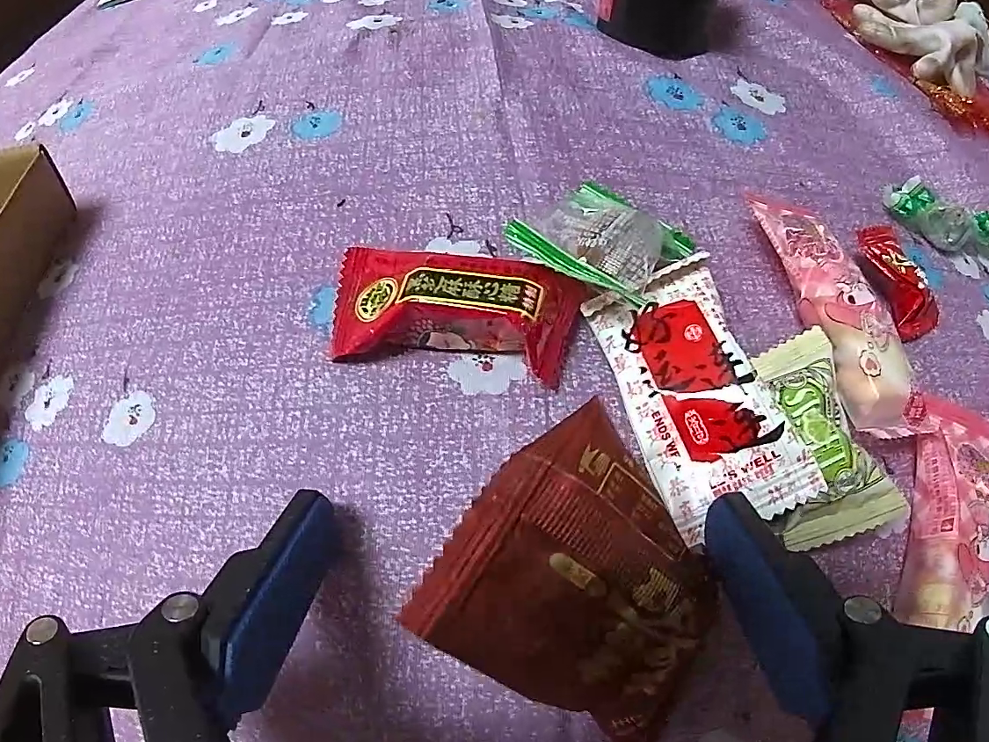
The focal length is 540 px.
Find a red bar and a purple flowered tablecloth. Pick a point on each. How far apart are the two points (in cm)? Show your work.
Red bar: pixel (454, 314), depth: about 12.9 cm
Purple flowered tablecloth: pixel (265, 200), depth: about 16.5 cm
Difference in the image plane: about 8.3 cm
Depth difference = 16.5 - 12.9 = 3.6 cm
Distance = sqrt(difference in the image plane^2 + depth difference^2) = sqrt(8.3^2 + 3.6^2) = 9.0 cm
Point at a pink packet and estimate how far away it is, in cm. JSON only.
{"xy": [836, 296], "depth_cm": 13.5}
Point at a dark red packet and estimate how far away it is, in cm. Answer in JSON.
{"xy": [572, 586], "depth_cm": 8.6}
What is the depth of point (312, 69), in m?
0.205
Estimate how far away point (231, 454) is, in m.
0.121
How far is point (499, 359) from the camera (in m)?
0.140
